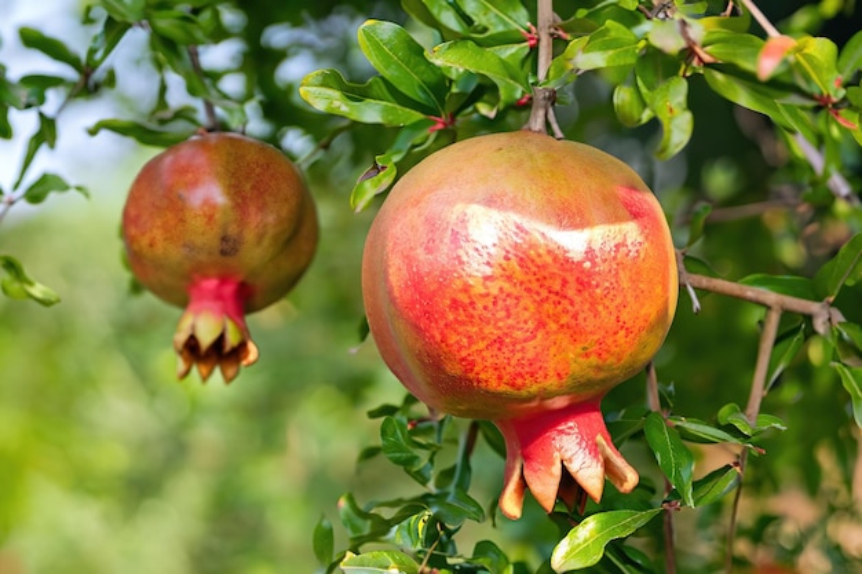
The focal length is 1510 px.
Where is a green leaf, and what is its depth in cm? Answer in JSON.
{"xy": [357, 99], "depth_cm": 46.5}
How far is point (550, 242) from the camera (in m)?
0.391
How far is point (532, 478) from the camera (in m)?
0.422
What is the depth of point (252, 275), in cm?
52.5
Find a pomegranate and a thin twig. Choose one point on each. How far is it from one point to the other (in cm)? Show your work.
Pomegranate: pixel (522, 299), depth ≈ 39.0 cm
Thin twig: pixel (752, 415), depth ≈ 46.8 cm
Difference in the image plane ≈ 8.5 cm
Depth difference = 46.8 - 39.0 = 7.8 cm
Distance = √(difference in the image plane² + depth difference²) = √(8.5² + 7.8²) = 11.5 cm
